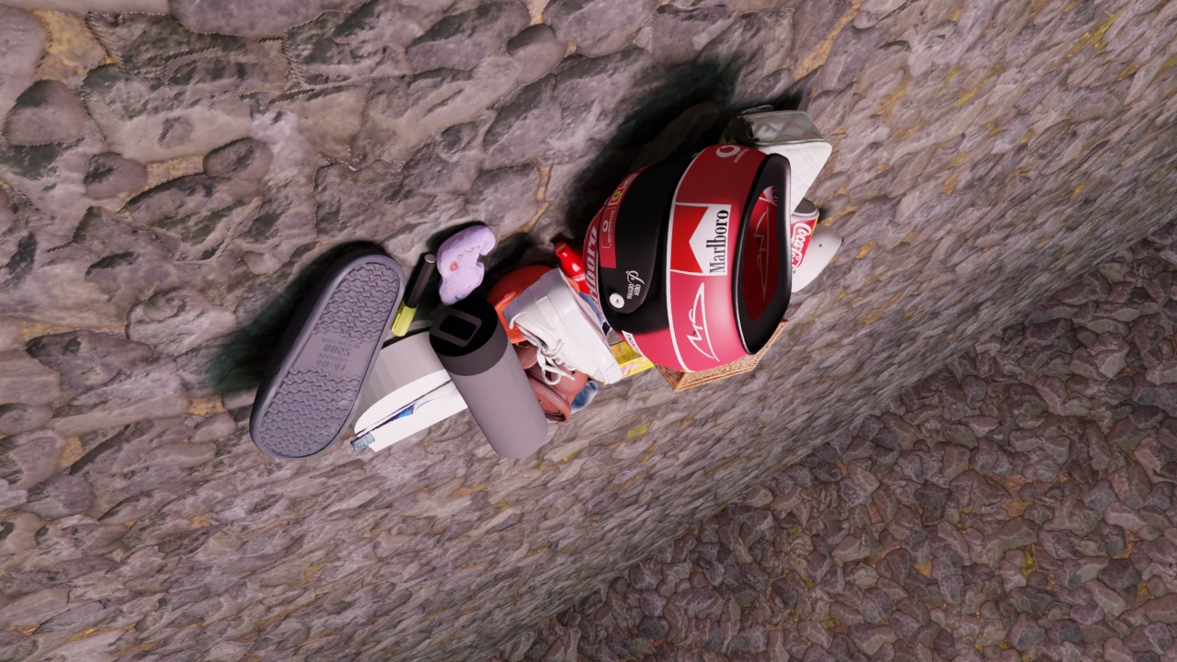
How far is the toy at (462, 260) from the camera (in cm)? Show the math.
Opposite edges: (476, 224), (446, 305)
True size across the view ~ 9.5 cm
Size in the image = sqrt((476 - 446)**2 + (305 - 224)**2) = 86 px
Focal length ~ 840 px
Distance from the camera = focal length * true size / size in the image = 840 * 9.5 / 86 = 92.8 cm
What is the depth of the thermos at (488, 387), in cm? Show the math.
Opposite edges: (451, 305), (527, 456)
True size across the view ~ 20.6 cm
Size in the image = sqrt((527 - 451)**2 + (456 - 305)**2) = 169 px
Distance from the camera = focal length * true size / size in the image = 840 * 20.6 / 169 = 102.4 cm
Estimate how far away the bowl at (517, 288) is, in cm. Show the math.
Opposite edges: (558, 268), (511, 342)
True size across the view ~ 10.9 cm
Size in the image = sqrt((558 - 511)**2 + (342 - 268)**2) = 88 px
Distance from the camera = focal length * true size / size in the image = 840 * 10.9 / 88 = 104.0 cm
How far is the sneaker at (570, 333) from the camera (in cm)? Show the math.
Opposite edges: (534, 282), (610, 384)
True size across the view ~ 15.7 cm
Size in the image = sqrt((610 - 534)**2 + (384 - 282)**2) = 127 px
Distance from the camera = focal length * true size / size in the image = 840 * 15.7 / 127 = 103.8 cm
